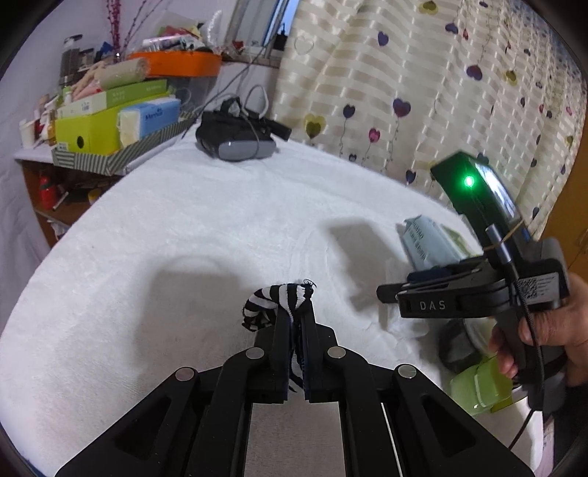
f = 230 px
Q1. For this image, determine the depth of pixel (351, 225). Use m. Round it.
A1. ~0.31 m

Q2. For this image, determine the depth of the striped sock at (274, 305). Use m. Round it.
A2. ~0.12 m

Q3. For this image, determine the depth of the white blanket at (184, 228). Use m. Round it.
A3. ~0.22 m

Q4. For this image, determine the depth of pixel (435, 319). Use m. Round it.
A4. ~0.23 m

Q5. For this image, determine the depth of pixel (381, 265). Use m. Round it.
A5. ~0.27 m

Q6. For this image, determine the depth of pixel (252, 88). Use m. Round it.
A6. ~0.59 m

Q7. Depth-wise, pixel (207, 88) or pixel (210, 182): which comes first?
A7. pixel (210, 182)

